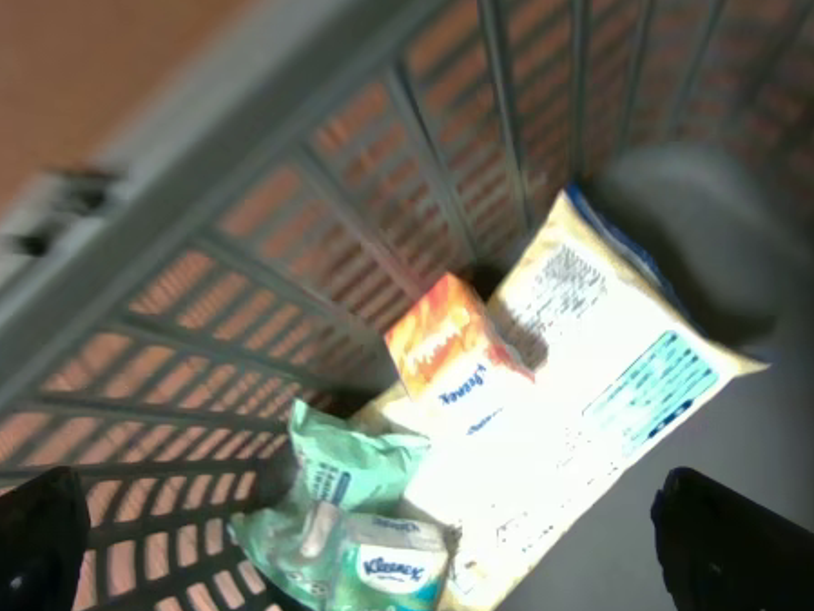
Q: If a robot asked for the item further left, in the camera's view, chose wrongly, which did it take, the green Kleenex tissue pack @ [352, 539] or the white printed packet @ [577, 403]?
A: the white printed packet
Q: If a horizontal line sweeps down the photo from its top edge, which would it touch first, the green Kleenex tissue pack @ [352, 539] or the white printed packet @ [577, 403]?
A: the white printed packet
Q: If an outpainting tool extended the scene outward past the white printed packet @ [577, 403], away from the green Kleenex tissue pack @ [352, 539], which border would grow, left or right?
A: right
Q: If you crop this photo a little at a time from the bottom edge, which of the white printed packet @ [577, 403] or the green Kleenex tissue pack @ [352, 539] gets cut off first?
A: the green Kleenex tissue pack
